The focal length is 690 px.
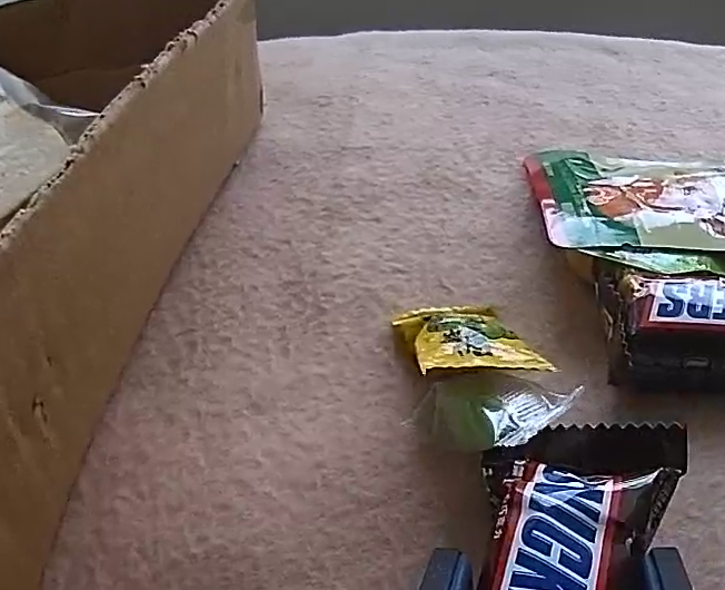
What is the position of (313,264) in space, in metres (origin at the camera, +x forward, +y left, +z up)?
(0.193, 0.014, 0.009)

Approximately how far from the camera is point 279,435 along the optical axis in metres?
0.148

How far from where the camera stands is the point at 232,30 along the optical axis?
20.0 cm

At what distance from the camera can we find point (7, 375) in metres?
0.111

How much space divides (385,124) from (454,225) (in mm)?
65

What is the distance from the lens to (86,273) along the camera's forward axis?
0.455ft

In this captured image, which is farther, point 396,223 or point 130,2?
point 130,2

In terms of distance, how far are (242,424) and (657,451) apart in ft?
0.294

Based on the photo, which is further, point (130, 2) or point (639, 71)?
point (639, 71)

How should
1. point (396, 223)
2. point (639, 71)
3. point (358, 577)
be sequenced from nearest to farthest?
point (358, 577)
point (396, 223)
point (639, 71)

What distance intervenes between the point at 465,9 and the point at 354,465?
688mm

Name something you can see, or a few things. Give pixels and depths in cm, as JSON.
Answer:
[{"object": "cardboard box", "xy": [13, 375], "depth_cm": 11.3}, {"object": "green candy", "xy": [486, 414], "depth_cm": 13.5}]

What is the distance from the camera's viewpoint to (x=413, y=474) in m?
0.138

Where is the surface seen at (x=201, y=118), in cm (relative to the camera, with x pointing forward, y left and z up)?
(19.2, 4.8, 5.1)

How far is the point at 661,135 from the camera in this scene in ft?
0.786

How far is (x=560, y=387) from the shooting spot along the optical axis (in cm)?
15.3

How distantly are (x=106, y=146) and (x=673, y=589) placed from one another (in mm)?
136

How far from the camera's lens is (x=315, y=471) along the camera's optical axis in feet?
0.462
